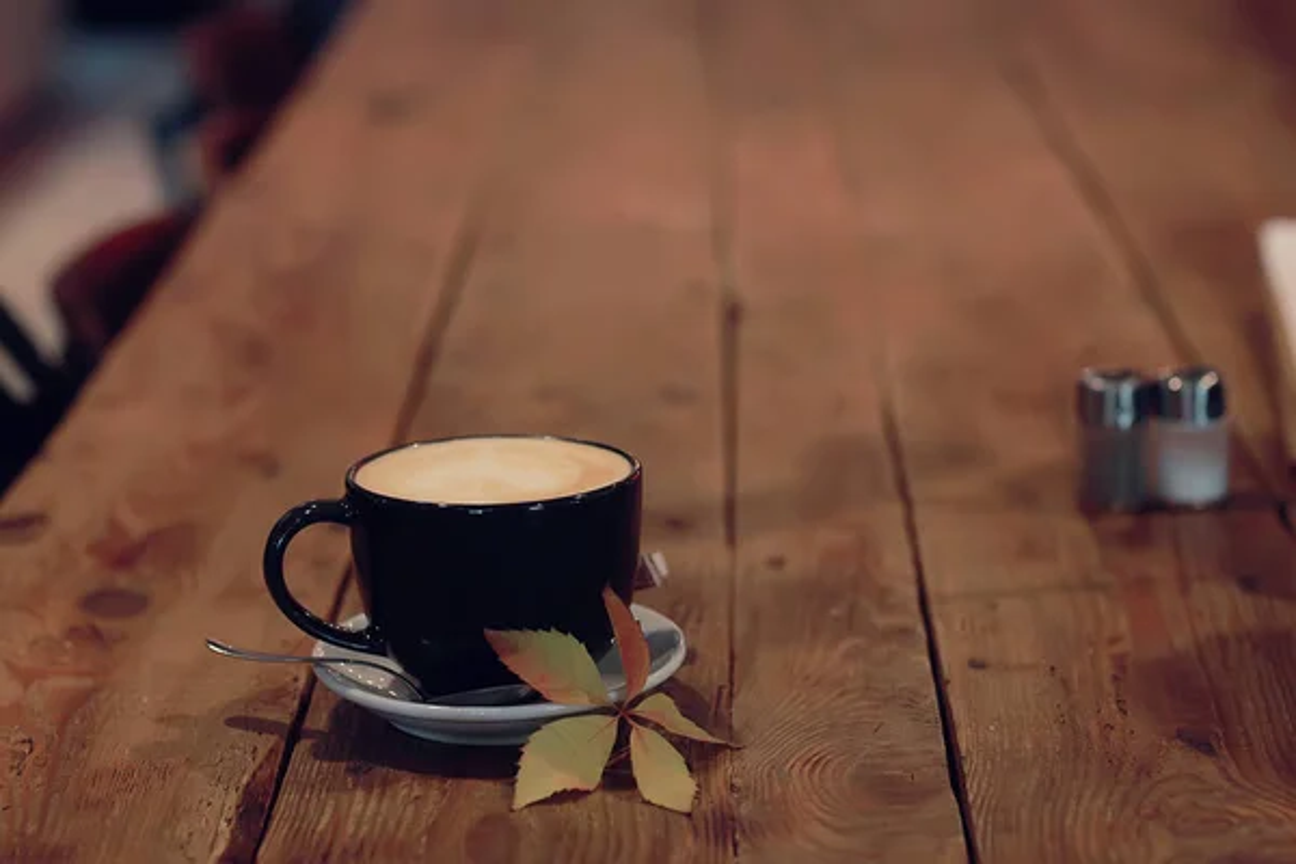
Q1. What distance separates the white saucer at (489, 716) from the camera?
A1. Its depth is about 105.2 cm.

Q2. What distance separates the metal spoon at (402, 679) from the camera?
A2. Its depth is about 109.7 cm.

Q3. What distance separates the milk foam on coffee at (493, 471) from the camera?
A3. Its depth is about 113.7 cm.

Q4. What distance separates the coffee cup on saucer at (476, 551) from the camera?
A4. Its depth is about 106.4 cm.

